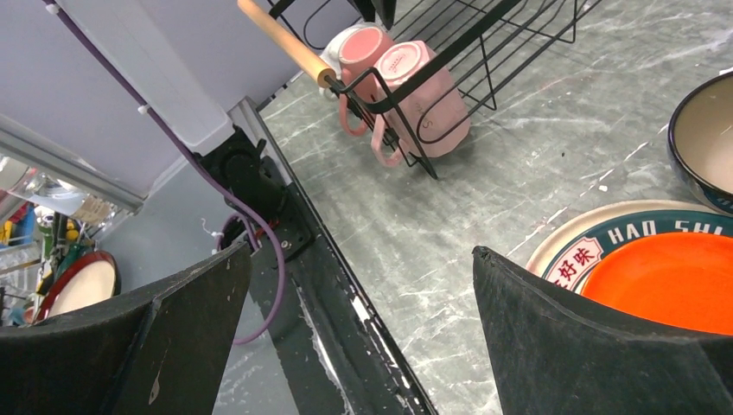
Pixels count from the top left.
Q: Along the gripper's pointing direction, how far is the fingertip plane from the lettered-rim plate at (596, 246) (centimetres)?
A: ~9.5 centimeters
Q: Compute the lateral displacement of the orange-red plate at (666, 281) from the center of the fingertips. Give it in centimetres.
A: right: 22.3 centimeters
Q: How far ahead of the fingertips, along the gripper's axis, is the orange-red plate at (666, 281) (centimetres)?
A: ~5.4 centimeters
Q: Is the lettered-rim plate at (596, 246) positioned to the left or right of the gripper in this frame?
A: right
